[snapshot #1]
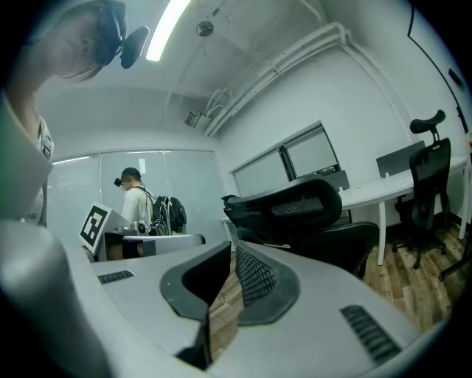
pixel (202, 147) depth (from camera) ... 252 cm.
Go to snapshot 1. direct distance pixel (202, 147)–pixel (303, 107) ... 223 cm.
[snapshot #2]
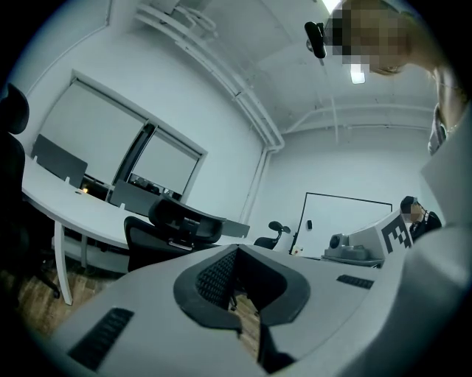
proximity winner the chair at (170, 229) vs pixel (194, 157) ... The chair at (170, 229).
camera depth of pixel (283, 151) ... 242 cm.
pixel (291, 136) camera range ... 242 cm.
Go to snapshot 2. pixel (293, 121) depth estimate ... 221 cm.
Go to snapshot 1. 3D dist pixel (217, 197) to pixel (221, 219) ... 52 cm.
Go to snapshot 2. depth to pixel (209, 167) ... 158 cm.
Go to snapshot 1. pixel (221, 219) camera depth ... 245 cm.
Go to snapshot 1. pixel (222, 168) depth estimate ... 274 cm.
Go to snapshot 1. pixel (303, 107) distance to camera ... 143 cm.
